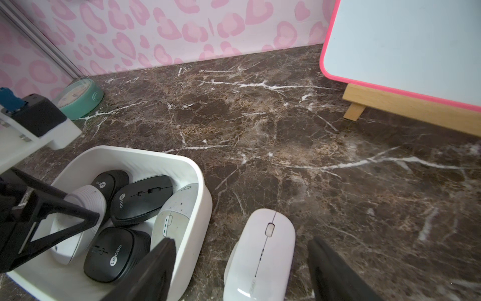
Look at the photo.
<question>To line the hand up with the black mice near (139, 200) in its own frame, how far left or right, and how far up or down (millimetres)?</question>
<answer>145 mm to the left; 79 mm down.</answer>
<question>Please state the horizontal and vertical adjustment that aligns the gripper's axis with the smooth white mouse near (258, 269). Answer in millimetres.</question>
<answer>18 mm to the right; 83 mm down.</answer>
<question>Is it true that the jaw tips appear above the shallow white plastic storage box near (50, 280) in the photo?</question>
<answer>Yes.</answer>
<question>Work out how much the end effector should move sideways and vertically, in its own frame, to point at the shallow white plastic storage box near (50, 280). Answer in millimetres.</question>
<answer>218 mm to the left; 123 mm down.</answer>
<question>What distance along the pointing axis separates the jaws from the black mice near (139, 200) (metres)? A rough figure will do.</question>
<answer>Approximately 0.12 m.</answer>
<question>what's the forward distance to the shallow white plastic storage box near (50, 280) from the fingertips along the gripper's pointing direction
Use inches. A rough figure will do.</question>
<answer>Approximately 2 in.</answer>
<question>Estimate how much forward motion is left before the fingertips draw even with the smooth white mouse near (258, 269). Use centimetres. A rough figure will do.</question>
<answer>Approximately 4 cm.</answer>
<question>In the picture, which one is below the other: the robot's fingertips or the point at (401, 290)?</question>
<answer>The point at (401, 290).</answer>
